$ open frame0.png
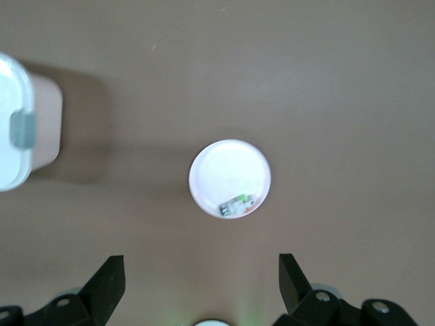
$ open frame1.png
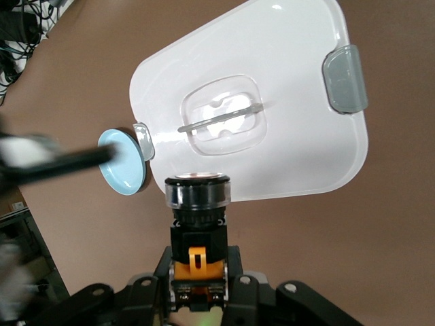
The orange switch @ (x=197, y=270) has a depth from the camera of 5 in.
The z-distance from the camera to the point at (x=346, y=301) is 19 in.
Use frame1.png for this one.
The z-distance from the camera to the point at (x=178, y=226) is 5 in.
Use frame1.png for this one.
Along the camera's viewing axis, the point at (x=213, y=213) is 5 in out.
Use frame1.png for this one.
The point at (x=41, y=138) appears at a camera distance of 8 in.
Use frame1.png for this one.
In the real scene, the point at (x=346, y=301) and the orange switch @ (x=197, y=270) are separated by 19 in, point to point.
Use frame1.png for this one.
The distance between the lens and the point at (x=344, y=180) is 12 in.
